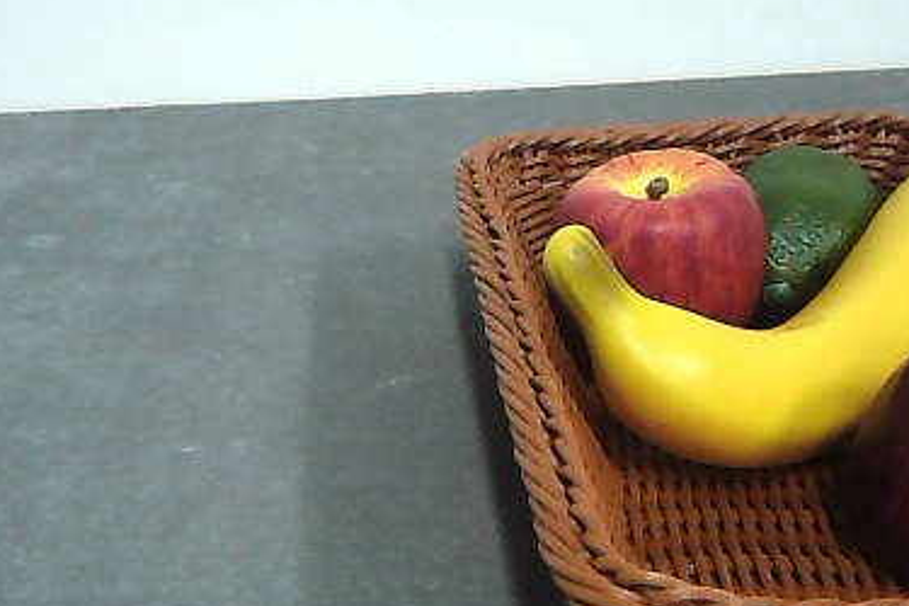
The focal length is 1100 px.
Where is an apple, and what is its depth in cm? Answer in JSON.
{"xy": [672, 214], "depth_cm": 33.6}
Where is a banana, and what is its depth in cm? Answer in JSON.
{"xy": [728, 396], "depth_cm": 29.8}
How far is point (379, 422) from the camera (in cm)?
38.0
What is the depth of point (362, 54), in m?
0.69
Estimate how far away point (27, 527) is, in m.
0.34
